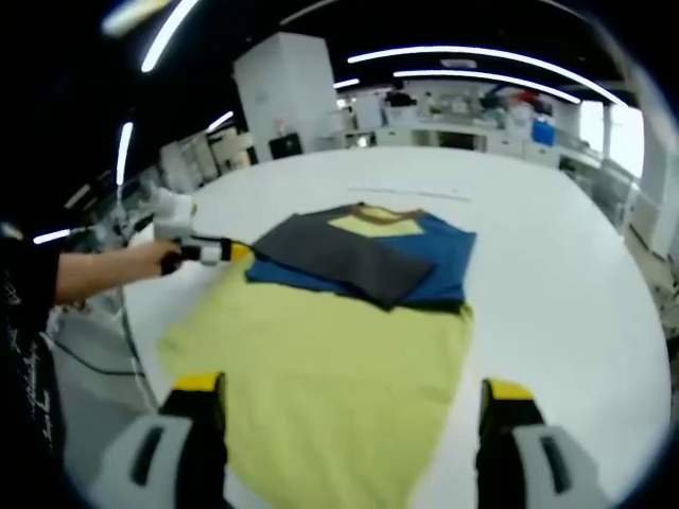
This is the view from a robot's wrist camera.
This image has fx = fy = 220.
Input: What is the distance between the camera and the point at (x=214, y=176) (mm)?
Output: About 4907 mm.
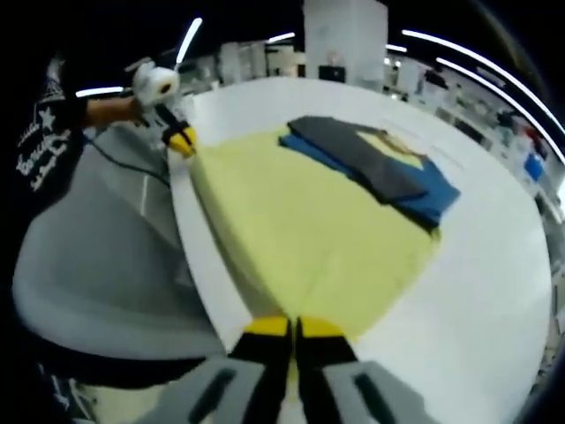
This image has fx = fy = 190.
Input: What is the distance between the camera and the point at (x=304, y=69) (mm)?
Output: About 2450 mm.
